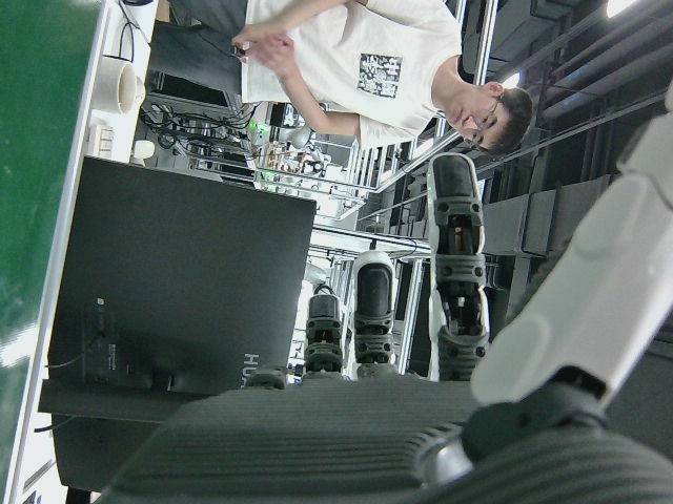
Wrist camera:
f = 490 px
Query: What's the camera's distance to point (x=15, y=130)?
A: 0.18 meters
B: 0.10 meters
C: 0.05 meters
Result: A
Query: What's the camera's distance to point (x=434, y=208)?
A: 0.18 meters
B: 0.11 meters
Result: A
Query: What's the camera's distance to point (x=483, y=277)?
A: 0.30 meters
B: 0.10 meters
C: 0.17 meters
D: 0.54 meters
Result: C
